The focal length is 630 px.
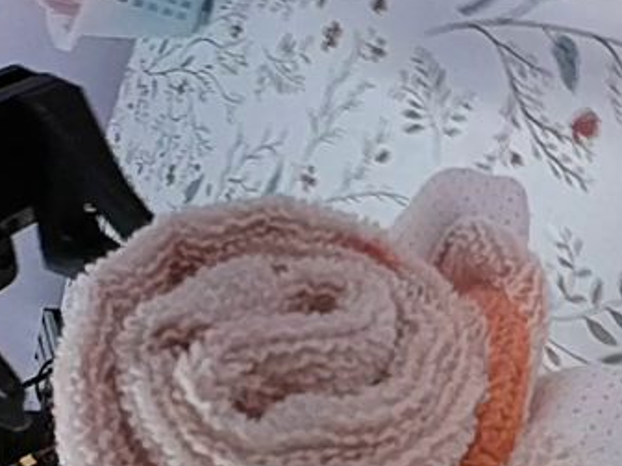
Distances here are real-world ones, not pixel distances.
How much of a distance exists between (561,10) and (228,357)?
7.95 inches

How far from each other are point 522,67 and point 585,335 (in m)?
0.102

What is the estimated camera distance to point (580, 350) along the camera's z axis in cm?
18.6

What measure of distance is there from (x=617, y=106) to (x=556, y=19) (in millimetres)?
45

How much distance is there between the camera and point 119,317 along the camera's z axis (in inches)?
2.49

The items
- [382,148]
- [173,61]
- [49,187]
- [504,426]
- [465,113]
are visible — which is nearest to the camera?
[504,426]

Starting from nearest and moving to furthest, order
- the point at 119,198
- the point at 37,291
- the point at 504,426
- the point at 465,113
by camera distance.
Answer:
1. the point at 504,426
2. the point at 119,198
3. the point at 465,113
4. the point at 37,291

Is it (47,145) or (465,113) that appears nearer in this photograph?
(47,145)

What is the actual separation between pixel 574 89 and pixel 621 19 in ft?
0.098

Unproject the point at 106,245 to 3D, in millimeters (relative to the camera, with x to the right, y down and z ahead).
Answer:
(-68, 5, 203)

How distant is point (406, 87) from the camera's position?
0.275 metres

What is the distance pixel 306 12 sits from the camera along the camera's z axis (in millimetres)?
358

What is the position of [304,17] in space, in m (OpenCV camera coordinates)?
(-0.004, -0.128, 0.360)

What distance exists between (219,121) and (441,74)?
211 mm

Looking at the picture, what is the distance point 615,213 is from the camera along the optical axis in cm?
18.2

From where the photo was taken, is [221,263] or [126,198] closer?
[221,263]

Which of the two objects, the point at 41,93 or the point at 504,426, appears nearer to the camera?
the point at 504,426

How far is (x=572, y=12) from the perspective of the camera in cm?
20.4

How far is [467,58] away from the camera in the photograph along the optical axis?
0.245m

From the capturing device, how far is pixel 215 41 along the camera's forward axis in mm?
465

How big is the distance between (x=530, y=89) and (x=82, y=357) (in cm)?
19.8

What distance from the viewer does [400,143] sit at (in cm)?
27.2

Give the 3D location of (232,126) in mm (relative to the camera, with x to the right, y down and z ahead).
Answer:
(-52, -70, 413)
